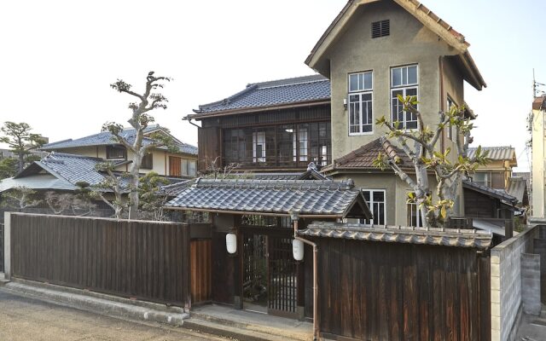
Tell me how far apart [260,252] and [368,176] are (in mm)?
4834

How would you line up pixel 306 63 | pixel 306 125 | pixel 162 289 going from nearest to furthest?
pixel 162 289 < pixel 306 63 < pixel 306 125

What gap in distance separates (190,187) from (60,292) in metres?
5.25

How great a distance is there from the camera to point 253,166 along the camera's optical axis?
813 inches

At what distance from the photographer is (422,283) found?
726 cm

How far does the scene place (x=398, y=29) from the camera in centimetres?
1402

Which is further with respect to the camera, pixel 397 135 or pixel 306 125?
pixel 306 125

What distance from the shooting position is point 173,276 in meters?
10.3

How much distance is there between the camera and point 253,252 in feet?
35.0

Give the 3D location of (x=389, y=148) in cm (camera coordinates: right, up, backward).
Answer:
(379, 71, -1312)

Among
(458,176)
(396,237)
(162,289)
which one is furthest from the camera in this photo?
(162,289)

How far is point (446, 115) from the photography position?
28.9ft

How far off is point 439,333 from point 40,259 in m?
11.9

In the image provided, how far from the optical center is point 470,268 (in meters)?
6.83

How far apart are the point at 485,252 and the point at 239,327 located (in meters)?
5.42

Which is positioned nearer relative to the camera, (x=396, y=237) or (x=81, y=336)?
(x=396, y=237)

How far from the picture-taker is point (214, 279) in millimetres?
10750

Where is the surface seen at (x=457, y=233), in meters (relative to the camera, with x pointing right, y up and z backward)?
(3.20, -1.09, -6.98)

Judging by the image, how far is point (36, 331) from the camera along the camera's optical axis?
9.41m

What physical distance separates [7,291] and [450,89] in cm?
1668

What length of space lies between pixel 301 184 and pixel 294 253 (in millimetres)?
1682

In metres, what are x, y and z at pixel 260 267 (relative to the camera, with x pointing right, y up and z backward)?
(-0.33, -2.61, -10.84)
